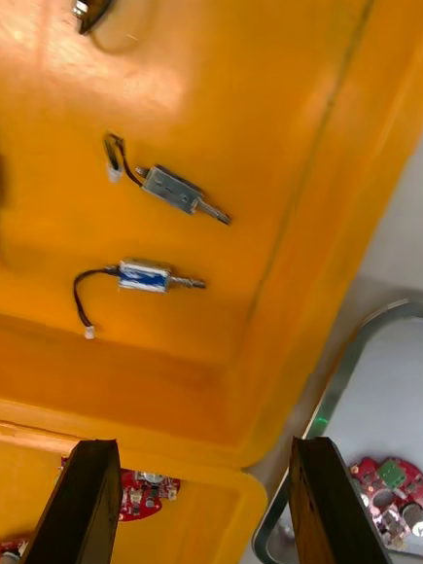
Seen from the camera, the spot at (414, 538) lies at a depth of 13.3 inches.
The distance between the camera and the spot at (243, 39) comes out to 7.4 inches.
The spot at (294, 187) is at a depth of 8.6 inches.
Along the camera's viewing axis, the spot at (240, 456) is 8.4 inches out.
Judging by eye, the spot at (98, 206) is 8.7 inches from the camera.
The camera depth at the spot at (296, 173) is 8.5 inches.
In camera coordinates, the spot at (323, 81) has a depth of 7.7 inches.
